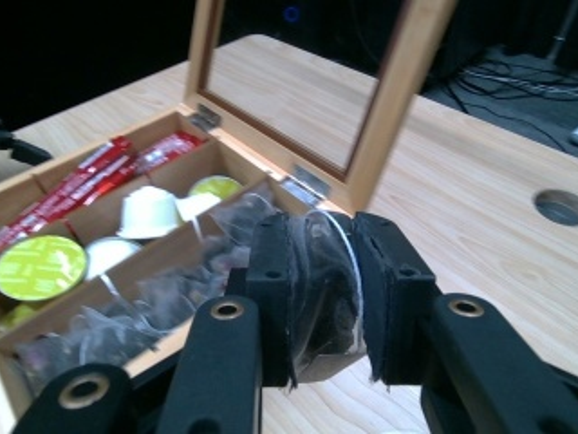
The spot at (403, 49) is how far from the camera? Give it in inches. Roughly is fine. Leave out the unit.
9
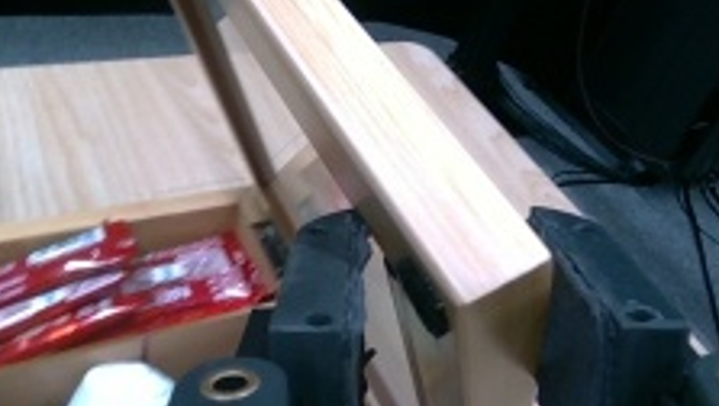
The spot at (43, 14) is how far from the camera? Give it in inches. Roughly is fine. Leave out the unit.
63
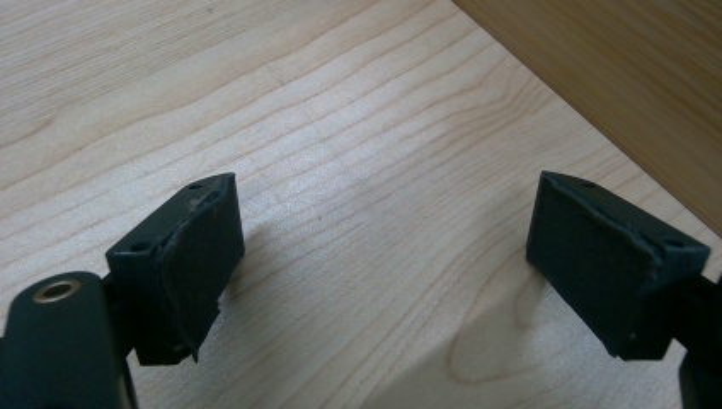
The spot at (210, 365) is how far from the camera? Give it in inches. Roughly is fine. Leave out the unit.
3
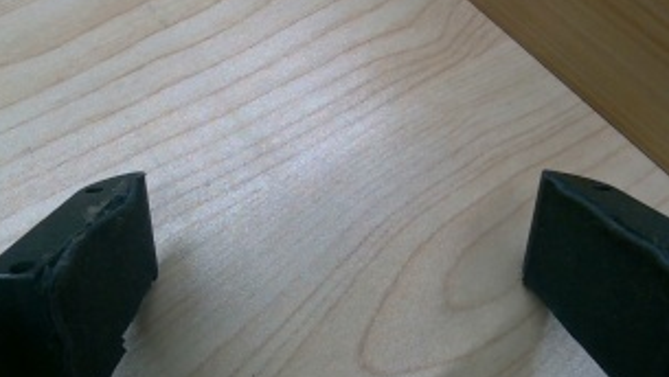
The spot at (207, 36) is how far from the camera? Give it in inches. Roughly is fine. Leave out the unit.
5
